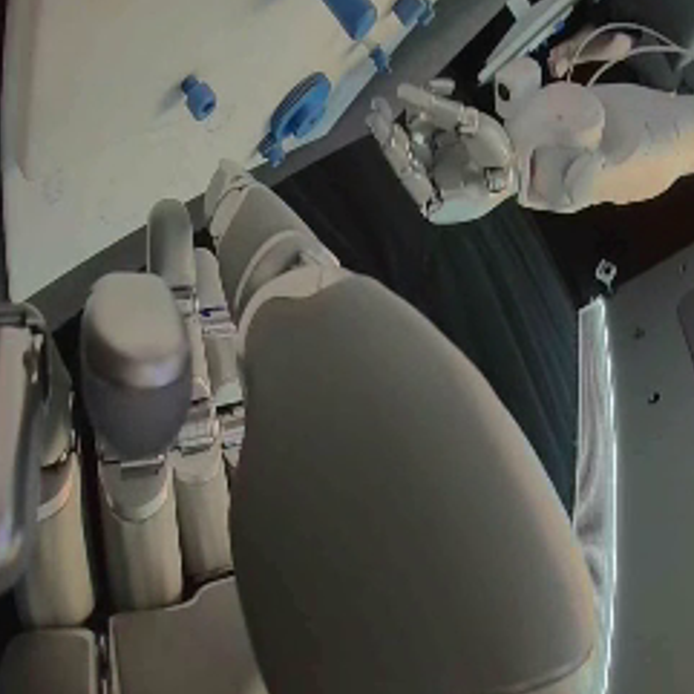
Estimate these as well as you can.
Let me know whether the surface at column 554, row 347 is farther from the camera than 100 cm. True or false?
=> true
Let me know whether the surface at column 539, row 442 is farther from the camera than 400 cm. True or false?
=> false
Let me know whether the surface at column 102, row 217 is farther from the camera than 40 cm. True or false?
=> false
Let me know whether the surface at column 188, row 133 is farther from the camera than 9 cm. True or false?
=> true
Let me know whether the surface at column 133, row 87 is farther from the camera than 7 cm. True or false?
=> true
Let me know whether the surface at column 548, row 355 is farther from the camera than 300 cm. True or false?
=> false
